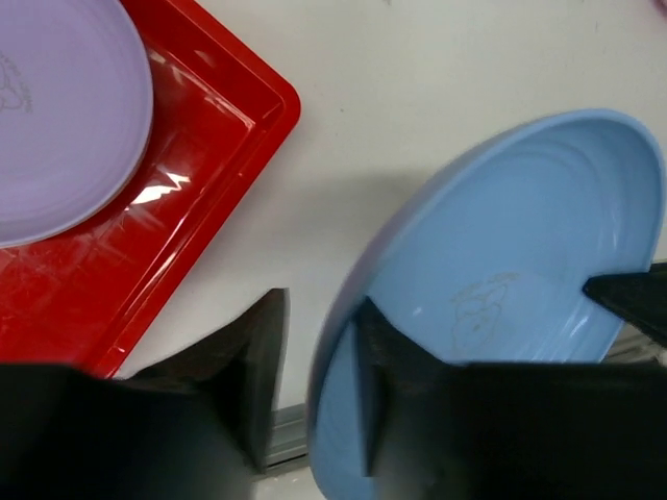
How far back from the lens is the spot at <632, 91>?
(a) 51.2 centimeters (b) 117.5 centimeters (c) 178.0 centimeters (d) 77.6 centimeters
(a) 51.2 centimeters
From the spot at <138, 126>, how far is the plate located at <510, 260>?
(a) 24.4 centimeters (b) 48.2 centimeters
(a) 24.4 centimeters
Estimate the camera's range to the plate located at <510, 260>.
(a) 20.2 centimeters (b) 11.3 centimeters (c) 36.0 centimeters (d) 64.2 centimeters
(a) 20.2 centimeters
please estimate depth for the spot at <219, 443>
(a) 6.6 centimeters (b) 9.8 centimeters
(a) 6.6 centimeters
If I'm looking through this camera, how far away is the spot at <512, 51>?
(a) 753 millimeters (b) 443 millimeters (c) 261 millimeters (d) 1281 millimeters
(b) 443 millimeters
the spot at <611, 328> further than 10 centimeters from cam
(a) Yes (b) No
(a) Yes
